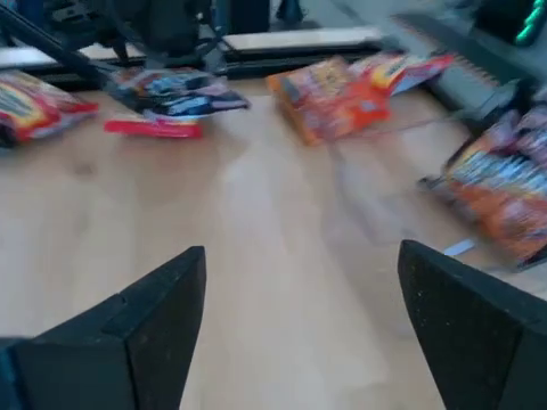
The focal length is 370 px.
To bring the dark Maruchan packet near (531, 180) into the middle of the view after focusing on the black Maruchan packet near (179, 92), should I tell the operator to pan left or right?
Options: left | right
right
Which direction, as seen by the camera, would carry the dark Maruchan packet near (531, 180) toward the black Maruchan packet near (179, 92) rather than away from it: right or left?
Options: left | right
left
